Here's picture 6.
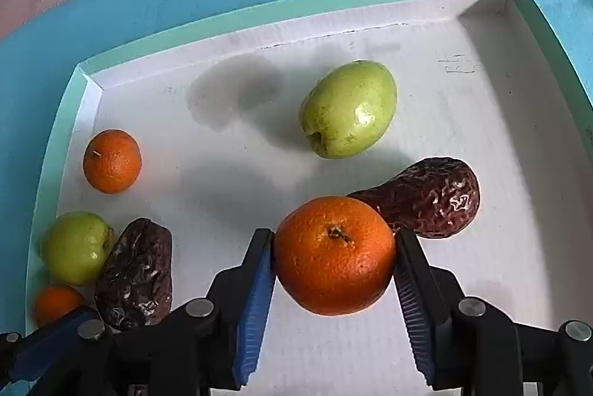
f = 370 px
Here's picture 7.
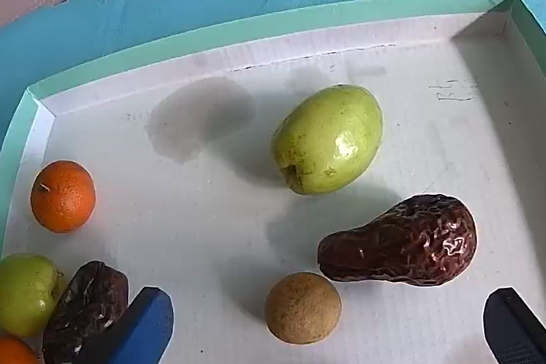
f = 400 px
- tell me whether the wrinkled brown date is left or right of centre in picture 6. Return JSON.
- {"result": "right"}
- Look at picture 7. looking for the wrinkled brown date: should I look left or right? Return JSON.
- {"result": "right"}
